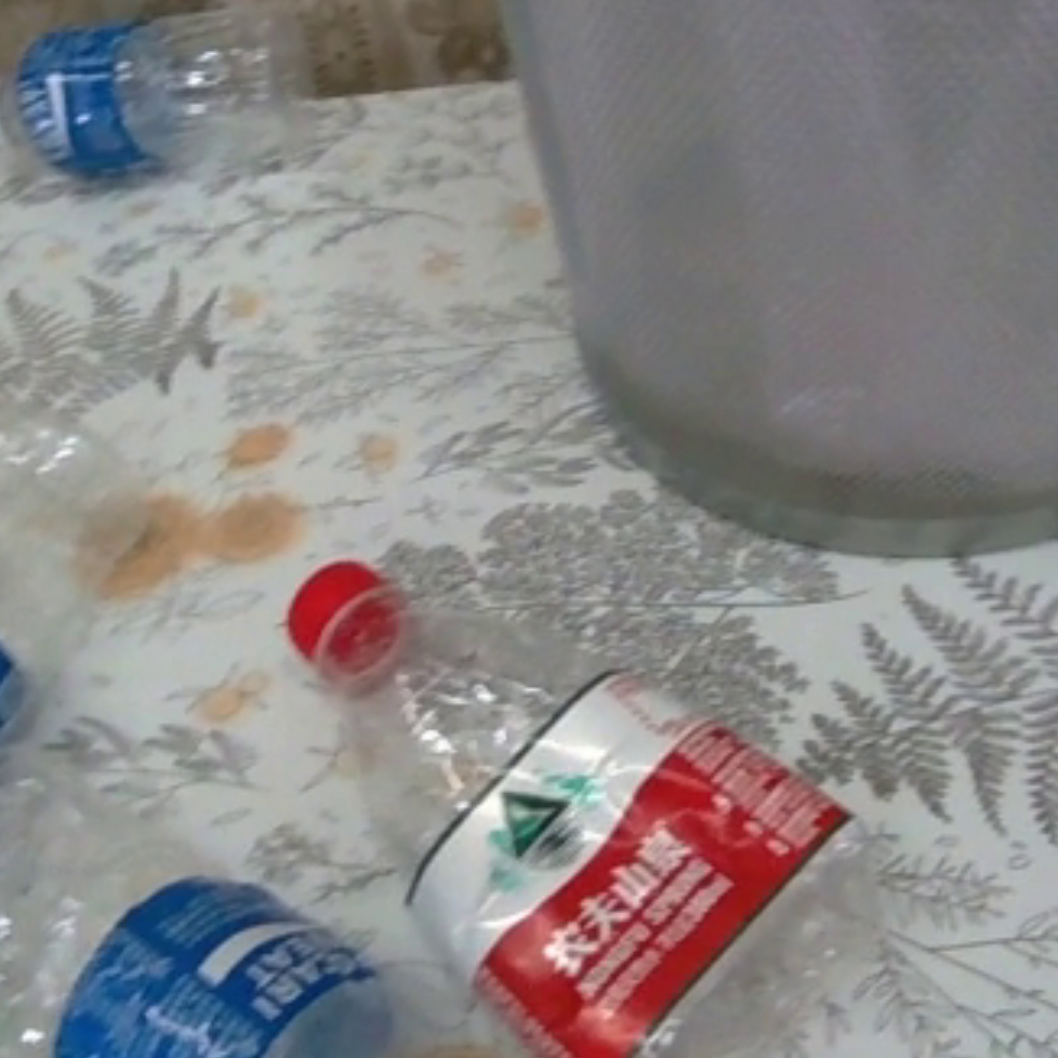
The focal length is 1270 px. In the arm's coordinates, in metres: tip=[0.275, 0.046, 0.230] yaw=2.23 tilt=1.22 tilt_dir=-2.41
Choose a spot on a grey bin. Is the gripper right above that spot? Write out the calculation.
Grey bin: at (942, 160)
Where the gripper would land: below the image
Gap right in the image ~ 0.092 m
Gap up in the image ~ 0.199 m
Image right, in the arm's axes = (cos(yaw), sin(yaw)) = (cos(2.23), sin(2.23)) = (-0.612, 0.790)
Image up, in the arm's axes = (-sin(yaw), cos(yaw)) = (-0.790, -0.612)
Move = gap right * image right + gap up * image up = 0.092 * (-0.612, 0.790) + 0.199 * (-0.790, -0.612) = (-0.214, -0.049) m
Target = tip + move = (0.275, 0.046) + (-0.214, -0.049) = (0.061, -0.003) m
Length of the move = sqrt((-0.214)**2 + (-0.049)**2) = 0.220 m
Lined up (within 0.02 m)? 0.220 >= 0.02, so no
